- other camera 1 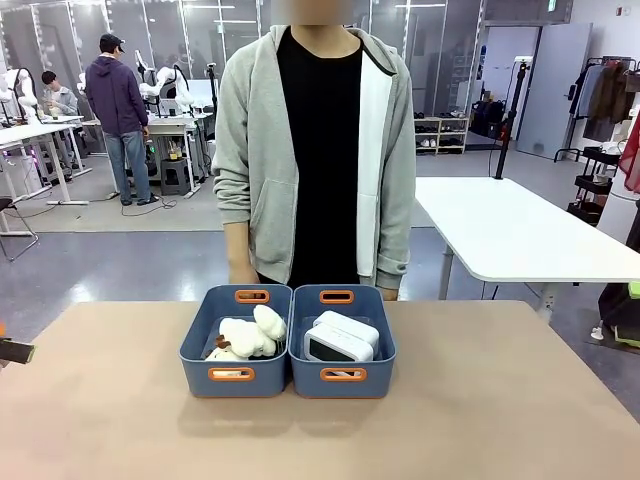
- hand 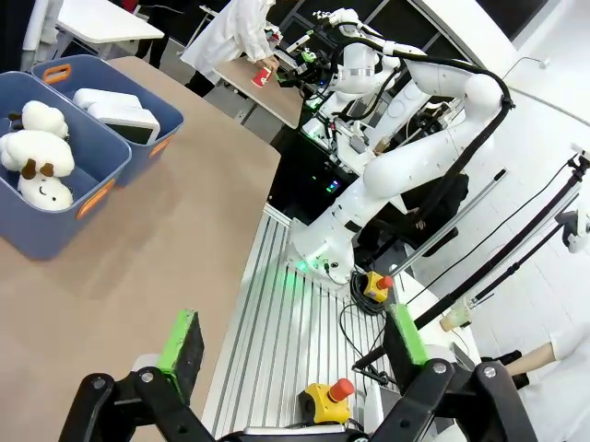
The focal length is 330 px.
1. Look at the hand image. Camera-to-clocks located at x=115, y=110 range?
About 0.48 m
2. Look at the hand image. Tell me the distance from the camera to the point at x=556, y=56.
About 2.50 m
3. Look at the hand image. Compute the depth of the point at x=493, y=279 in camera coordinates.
About 2.28 m
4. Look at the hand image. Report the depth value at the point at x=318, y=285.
About 0.93 m
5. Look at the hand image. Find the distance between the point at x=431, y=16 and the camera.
About 3.34 m
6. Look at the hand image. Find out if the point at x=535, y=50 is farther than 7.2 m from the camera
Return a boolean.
False
